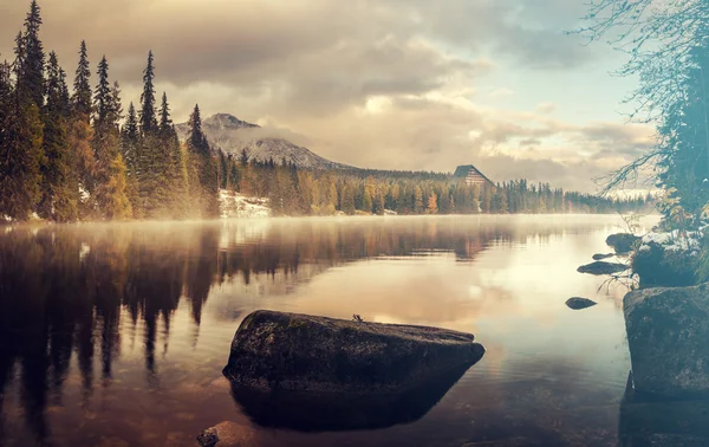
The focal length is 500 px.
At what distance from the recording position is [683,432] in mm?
9562

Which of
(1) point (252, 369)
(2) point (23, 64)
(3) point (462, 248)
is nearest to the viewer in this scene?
(1) point (252, 369)

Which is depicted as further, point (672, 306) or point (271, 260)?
point (271, 260)

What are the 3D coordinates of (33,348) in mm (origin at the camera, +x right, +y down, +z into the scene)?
(-8732, 3393, 13625)

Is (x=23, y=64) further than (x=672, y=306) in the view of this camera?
Yes

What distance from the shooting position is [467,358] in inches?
538

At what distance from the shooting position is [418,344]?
481 inches

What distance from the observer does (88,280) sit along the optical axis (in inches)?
1009

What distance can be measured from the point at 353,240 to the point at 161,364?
168 ft

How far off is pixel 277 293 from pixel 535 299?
1261 cm

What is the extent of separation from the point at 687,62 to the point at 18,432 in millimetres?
15605

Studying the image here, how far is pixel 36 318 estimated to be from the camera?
17.2 metres

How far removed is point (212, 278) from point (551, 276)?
859 inches

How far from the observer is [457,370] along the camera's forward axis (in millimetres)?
12906

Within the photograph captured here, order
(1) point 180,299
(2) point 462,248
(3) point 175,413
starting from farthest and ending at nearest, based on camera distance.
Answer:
(2) point 462,248 → (1) point 180,299 → (3) point 175,413

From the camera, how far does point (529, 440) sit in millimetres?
9078

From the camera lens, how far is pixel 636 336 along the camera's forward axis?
484 inches

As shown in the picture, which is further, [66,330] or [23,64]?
[23,64]

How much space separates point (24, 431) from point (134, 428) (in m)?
1.81

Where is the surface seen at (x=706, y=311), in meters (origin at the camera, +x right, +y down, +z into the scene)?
(8.47, 2.12, 12.05)

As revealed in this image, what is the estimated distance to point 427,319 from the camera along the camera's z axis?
19.3m

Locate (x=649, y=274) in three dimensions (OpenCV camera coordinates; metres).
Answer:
(14.81, 2.58, 25.14)

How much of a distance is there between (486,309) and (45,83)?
8309 centimetres
